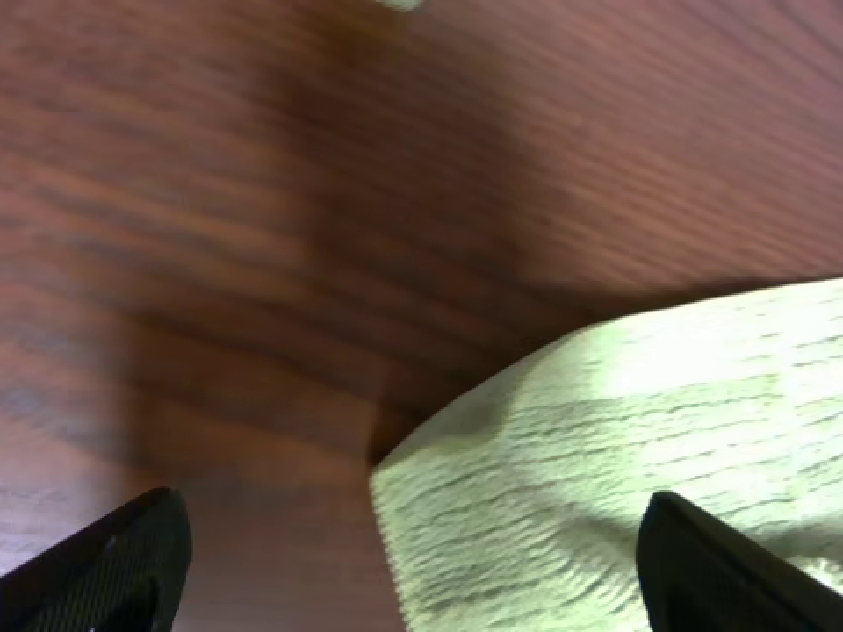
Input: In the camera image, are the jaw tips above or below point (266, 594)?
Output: Above.
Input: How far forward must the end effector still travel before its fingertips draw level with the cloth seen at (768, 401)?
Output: 9.6 cm.
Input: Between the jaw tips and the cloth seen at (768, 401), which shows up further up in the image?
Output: The cloth seen at (768, 401).
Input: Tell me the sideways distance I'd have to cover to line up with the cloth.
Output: Right by 12.7 cm.
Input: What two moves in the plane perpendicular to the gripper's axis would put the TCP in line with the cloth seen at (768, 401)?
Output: Right by 12.7 cm, down by 4.2 cm.
